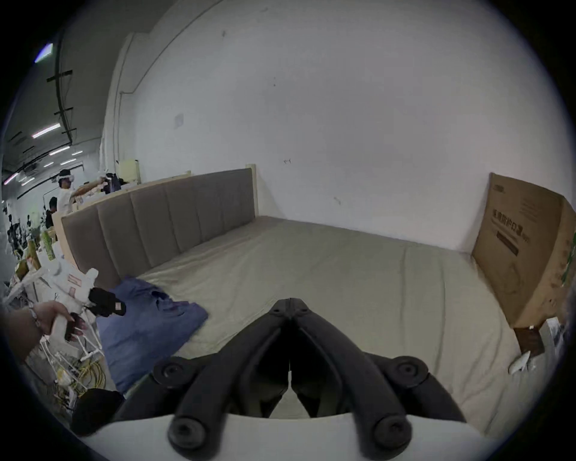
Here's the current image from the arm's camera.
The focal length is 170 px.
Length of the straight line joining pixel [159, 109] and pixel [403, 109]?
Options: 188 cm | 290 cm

290 cm

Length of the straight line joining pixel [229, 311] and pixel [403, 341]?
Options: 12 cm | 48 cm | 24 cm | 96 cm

48 cm

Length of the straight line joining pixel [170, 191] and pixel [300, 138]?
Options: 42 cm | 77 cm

77 cm

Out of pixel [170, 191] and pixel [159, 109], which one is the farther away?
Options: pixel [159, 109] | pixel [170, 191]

pixel [159, 109]

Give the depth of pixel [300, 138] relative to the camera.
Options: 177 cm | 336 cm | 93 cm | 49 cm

93 cm

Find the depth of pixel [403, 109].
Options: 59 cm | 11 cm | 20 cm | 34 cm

59 cm

